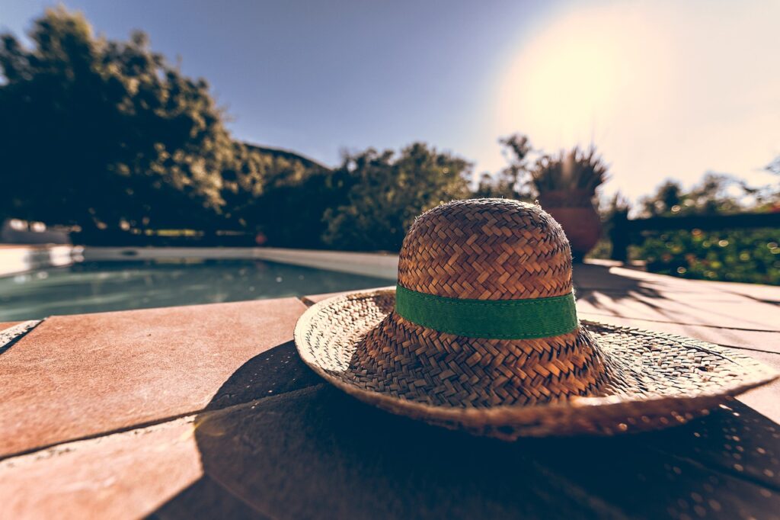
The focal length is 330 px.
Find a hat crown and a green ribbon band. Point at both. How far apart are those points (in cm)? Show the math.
Hat crown: pixel (486, 251), depth ~ 31.7 cm
Green ribbon band: pixel (489, 315), depth ~ 31.3 cm
Offset in the image plane ~ 6.0 cm
Depth offset = 31.7 - 31.3 = 0.4 cm
Total distance = sqrt(offset in the image plane**2 + depth offset**2) = sqrt(6.0**2 + 0.4**2) = 6.0 cm
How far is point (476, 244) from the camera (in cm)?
32.0
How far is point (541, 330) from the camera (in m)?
0.314
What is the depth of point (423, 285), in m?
0.330
